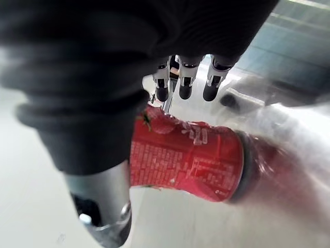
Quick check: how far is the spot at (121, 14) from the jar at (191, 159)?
roughly 0.098 m
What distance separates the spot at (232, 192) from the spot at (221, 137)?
roughly 0.045 m
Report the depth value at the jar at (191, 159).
roughly 0.118 m
